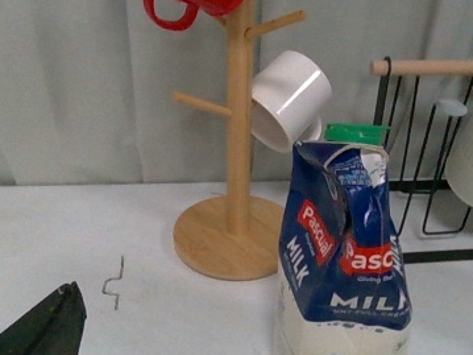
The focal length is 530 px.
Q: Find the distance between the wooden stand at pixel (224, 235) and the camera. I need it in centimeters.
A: 51.0 centimetres
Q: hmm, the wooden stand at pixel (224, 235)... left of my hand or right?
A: left
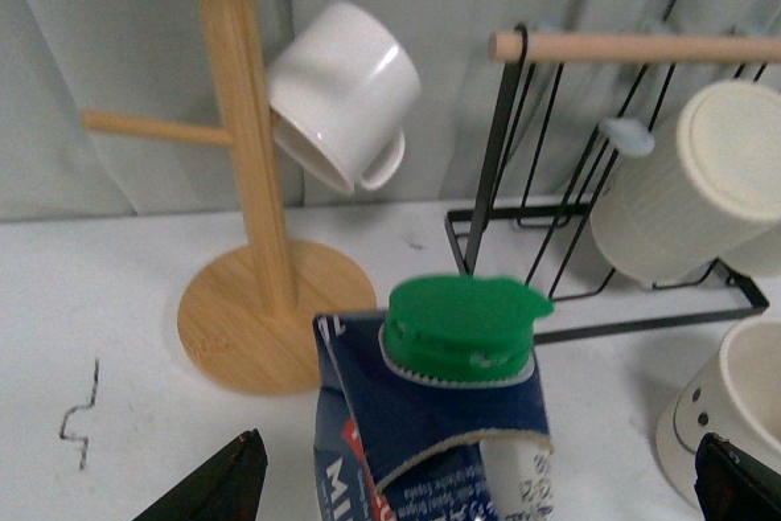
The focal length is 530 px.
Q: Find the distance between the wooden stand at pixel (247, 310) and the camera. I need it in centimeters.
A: 33.7 centimetres
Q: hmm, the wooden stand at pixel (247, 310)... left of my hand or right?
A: left
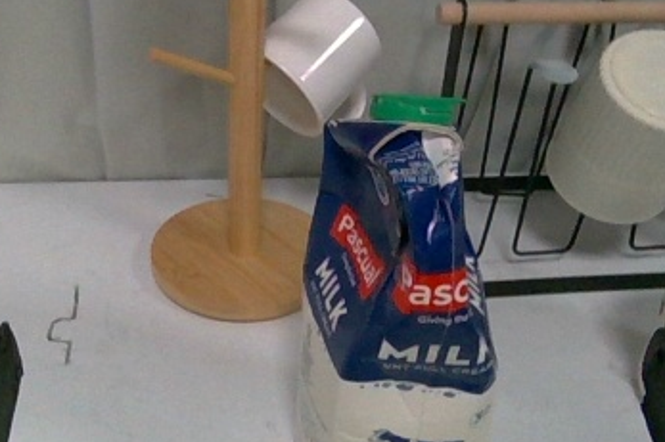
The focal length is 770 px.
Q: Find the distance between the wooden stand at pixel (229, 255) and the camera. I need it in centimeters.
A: 51.1 centimetres
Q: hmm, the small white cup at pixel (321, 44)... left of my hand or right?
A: right
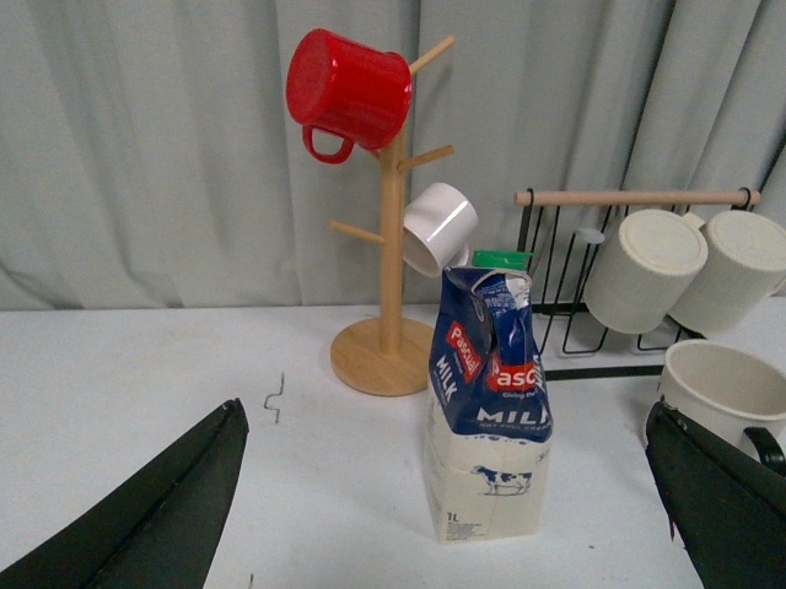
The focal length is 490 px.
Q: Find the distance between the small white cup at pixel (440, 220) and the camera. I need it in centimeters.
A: 45.5 centimetres
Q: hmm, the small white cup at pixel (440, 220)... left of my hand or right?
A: right
